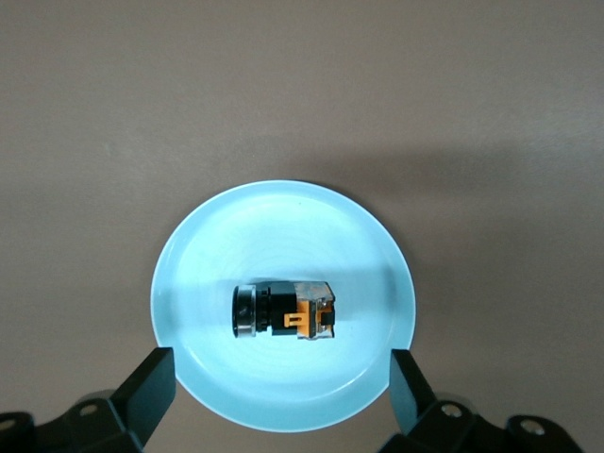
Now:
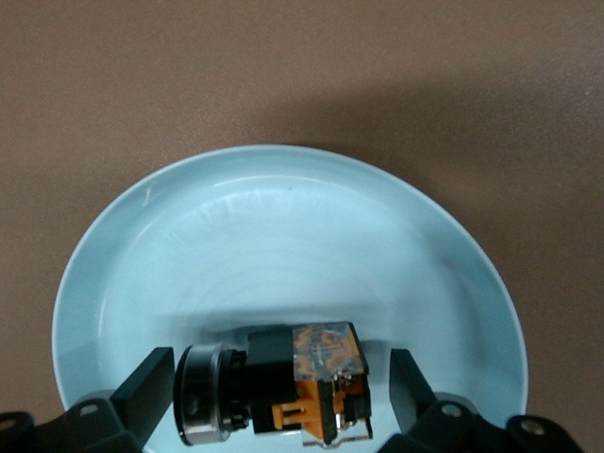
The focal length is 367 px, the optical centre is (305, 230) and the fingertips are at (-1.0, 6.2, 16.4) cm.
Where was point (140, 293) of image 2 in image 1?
[205, 257]
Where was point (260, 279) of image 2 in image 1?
[277, 253]
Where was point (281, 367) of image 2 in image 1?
[290, 295]
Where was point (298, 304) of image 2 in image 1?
[297, 269]
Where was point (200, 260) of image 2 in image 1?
[243, 239]
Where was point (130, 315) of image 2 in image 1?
[197, 270]
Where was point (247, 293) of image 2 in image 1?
[269, 261]
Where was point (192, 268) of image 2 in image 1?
[238, 244]
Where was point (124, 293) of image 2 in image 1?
[196, 256]
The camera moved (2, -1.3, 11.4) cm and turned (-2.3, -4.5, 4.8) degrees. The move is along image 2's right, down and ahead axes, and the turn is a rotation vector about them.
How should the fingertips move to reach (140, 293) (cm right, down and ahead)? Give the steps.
Match in image 1: (205, 257)
Lens distortion: small
Corrected for the turn = (205, 257) rotated by (2.3, 4.5, -4.8) degrees = (237, 249)
Shift in x = 237 - 140 = 97 px
Pixels from centre = 237 - 305 = -68 px
Depth = (focal length · move right - pixels from centre · move ahead) / shift = (367 · 2 - (-68) · 11.4) / 97 = (734 - (-775.2)) / 97 = 1509.2 / 97 = 15.6 cm
Right of the camera = (x - centre x) · depth / focal length = (140 - 305) · 15.6 / 367 = -7.0 cm
Down from the camera = (y - centre y) · depth / focal length = (293 - 230) · 15.6 / 367 = 2.7 cm
Offset = (right, down, depth) - fingertips = (-7.0, 2.7, 15.6) - (-1.0, 6.2, 16.4) = (-6.0, -3.5, -0.8) cm
Between the fingers? no
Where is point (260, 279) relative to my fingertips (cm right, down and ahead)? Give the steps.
Match in image 1: (277, 253)
Lens distortion: small
Corrected for the turn = (277, 253) rotated by (2.3, 4.5, -4.8) degrees = (307, 239)
Shift in x = 307 - 260 = 47 px
Pixels from centre = 307 - 305 = 2 px
Depth = (focal length · move right - pixels from centre · move ahead) / shift = (367 · 2 - 2 · 11.4) / 47 = (734 - 22.8) / 47 = 711.2 / 47 = 15.1 cm
Right of the camera = (x - centre x) · depth / focal length = (260 - 305) · 15.1 / 367 = -1.9 cm
Down from the camera = (y - centre y) · depth / focal length = (279 - 230) · 15.1 / 367 = 2.0 cm
Offset = (right, down, depth) - fingertips = (-1.9, 2.0, 15.1) - (-1.0, 6.2, 16.4) = (-0.9, -4.2, -1.3) cm
Between the fingers? no
